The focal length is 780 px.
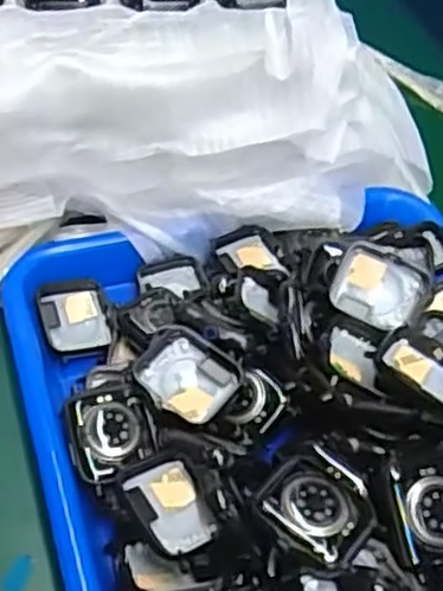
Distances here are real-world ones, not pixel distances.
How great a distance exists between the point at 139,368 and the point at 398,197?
0.196 metres

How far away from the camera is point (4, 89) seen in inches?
13.84

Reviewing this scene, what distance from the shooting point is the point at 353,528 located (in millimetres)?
307

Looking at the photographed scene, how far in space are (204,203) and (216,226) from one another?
0.048 feet

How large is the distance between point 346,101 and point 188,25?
0.091 m

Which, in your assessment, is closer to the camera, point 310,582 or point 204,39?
point 310,582

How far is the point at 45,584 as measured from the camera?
1.052 feet

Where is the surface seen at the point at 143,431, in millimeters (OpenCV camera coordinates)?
(-34, 58, 339)

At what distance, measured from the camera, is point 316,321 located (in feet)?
1.222

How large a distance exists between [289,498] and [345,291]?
0.112m

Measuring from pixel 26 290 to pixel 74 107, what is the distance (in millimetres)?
98

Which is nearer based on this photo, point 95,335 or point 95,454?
point 95,454

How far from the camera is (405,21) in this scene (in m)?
1.039

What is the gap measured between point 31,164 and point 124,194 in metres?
0.056

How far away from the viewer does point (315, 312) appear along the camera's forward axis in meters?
0.375

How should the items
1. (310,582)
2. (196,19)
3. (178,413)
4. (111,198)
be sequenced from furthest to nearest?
(111,198) > (196,19) > (178,413) > (310,582)

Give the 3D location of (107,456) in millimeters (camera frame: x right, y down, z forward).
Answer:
(-48, 67, 331)

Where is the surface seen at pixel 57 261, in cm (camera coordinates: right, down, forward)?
(-8.8, -1.8, 41.3)

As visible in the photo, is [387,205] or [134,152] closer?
[134,152]

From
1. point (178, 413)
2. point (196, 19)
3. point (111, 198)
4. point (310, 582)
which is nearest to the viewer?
point (310, 582)

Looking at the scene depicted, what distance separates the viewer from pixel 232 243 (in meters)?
0.426

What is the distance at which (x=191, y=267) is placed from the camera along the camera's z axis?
1.404ft

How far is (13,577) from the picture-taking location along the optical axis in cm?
32.1
